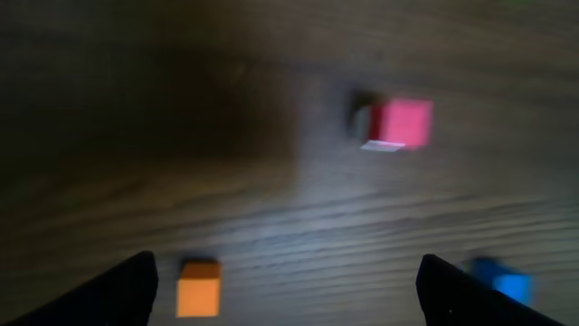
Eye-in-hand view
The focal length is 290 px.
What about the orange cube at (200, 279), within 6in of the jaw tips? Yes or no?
Yes

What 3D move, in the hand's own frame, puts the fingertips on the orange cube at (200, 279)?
Left by 2.2in, down by 2.9in, forward by 2.4in

